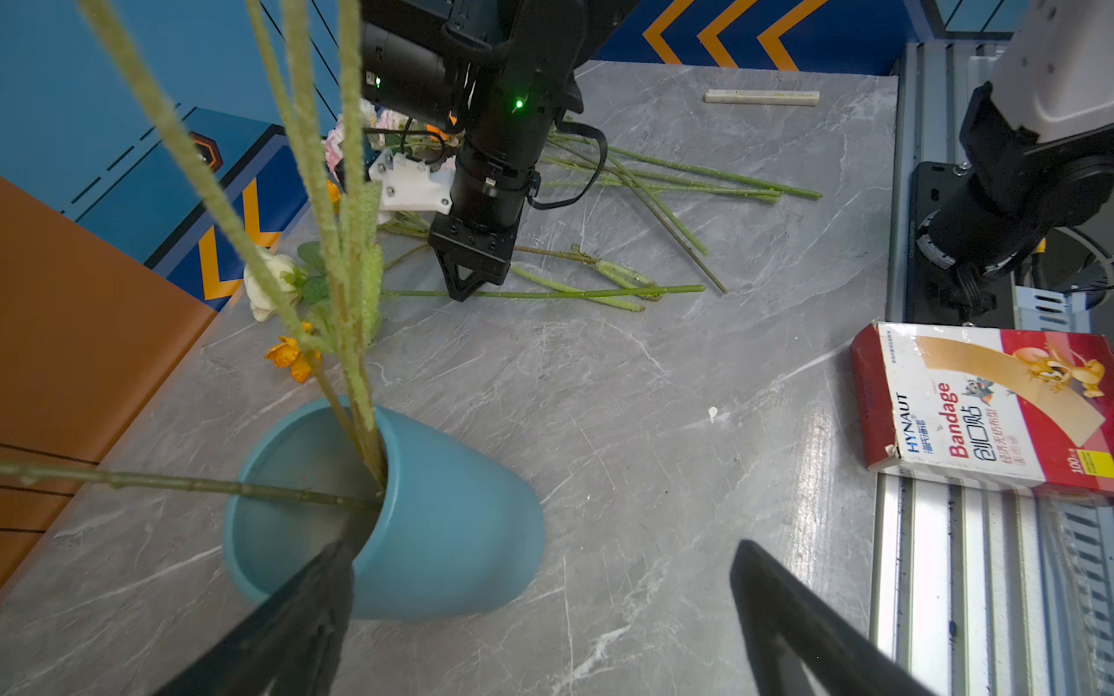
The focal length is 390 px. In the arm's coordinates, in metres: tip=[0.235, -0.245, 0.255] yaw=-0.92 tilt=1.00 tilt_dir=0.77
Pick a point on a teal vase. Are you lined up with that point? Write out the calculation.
Teal vase: pixel (450, 554)
Spot straight below the gripper: (599, 574)
Gap right in the image ≈ -0.055 m
Gap up in the image ≈ 0.007 m
Image right, in the arm's axes = (cos(yaw), sin(yaw)) = (cos(-0.92), sin(-0.92)) = (0.606, -0.796)
Image up, in the arm's axes = (-sin(yaw), cos(yaw)) = (0.796, 0.606)
Move = gap right × image right + gap up × image up = -0.055 × (0.606, -0.796) + 0.007 × (0.796, 0.606) = (-0.028, 0.048) m
Target = tip + move = (0.235, -0.245) + (-0.028, 0.048) = (0.207, -0.197) m
Distance to move = √((-0.028)² + 0.048²) = 0.056 m
Lined up (within 0.02 m)? 0.056 ≥ 0.02, so no
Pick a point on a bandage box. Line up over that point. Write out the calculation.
Bandage box: pixel (984, 407)
Spot straight below the gripper: (599, 574)
Gap right in the image ≈ 0.273 m
Gap up in the image ≈ 0.090 m
Image right, in the arm's axes = (cos(yaw), sin(yaw)) = (cos(-0.92), sin(-0.92)) = (0.606, -0.796)
Image up, in the arm's axes = (-sin(yaw), cos(yaw)) = (0.796, 0.606)
Move = gap right × image right + gap up × image up = 0.273 × (0.606, -0.796) + 0.090 × (0.796, 0.606) = (0.237, -0.163) m
Target = tip + move = (0.235, -0.245) + (0.237, -0.163) = (0.472, -0.408) m
Distance to move = √(0.237² + (-0.163)²) = 0.288 m
Lined up already (within 0.02 m)? 0.288 ≥ 0.02, so no
